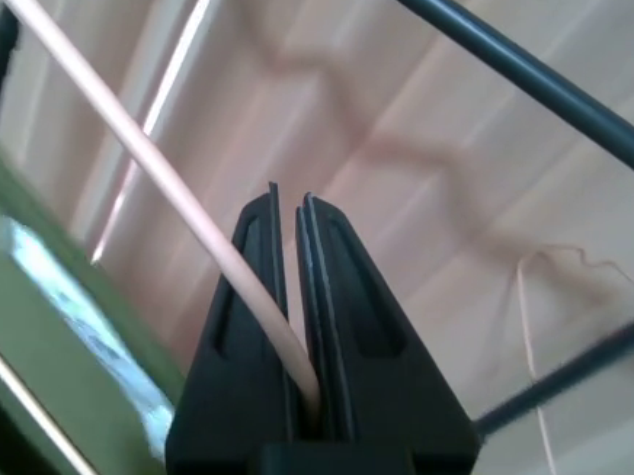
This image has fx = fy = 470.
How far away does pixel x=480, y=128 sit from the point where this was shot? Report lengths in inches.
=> 21 in
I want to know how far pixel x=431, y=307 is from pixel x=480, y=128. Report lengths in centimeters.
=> 26 cm
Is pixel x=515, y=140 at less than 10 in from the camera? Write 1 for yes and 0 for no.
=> 0
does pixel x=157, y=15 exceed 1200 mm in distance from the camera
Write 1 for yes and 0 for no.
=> 0
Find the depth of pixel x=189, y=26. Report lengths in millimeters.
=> 575 mm
